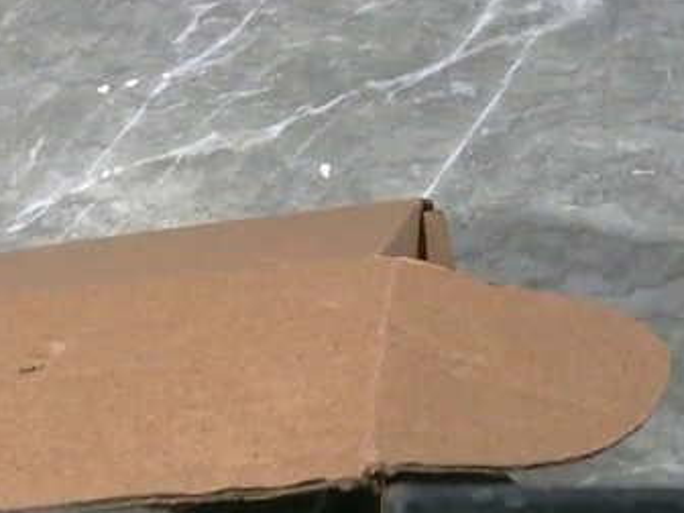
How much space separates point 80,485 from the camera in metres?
0.079

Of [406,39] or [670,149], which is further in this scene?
[406,39]

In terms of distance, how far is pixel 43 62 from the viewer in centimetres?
31.5

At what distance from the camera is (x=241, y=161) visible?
0.919 feet

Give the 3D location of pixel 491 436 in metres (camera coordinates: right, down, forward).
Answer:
(0.015, 0.018, 0.079)

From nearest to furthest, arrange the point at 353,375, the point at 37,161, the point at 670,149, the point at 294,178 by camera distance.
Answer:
1. the point at 353,375
2. the point at 670,149
3. the point at 294,178
4. the point at 37,161

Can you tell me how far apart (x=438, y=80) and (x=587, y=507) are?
0.247m

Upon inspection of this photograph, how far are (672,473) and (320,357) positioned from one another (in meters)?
0.161

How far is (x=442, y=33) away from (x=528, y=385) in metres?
0.216

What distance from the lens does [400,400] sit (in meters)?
0.083

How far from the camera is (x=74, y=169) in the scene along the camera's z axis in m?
0.294

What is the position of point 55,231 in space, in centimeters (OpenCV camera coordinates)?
(-9.8, -0.9, 28.6)

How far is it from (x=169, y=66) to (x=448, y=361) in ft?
0.780

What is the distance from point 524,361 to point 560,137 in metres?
0.180

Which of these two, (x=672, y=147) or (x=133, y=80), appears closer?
(x=672, y=147)

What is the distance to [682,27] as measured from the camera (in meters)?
0.262

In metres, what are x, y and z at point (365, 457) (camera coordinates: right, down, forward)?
(0.002, 0.019, 0.074)

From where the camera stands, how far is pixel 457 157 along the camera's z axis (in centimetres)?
26.3

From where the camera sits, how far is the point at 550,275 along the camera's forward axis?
241 millimetres

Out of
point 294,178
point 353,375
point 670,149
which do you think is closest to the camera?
point 353,375

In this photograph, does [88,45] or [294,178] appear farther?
[88,45]

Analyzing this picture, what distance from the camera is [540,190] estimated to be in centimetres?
25.2

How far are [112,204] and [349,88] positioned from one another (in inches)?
3.58
